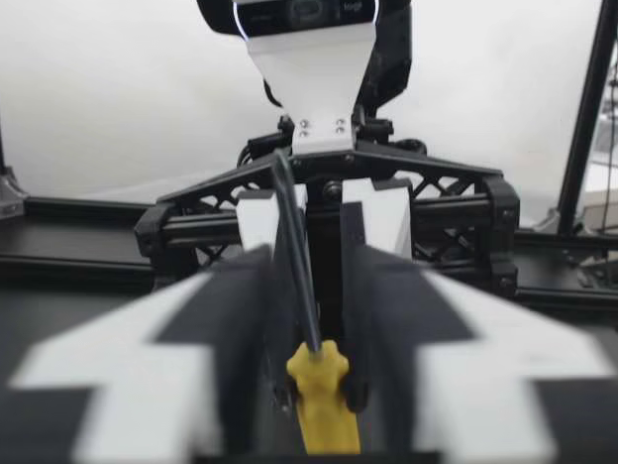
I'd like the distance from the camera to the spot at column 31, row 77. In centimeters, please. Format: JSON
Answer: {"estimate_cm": 79}
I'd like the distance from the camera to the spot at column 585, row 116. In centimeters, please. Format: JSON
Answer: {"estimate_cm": 75}
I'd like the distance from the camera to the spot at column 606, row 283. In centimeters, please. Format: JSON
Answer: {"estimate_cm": 73}
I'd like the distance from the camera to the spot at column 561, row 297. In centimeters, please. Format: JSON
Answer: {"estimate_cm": 66}
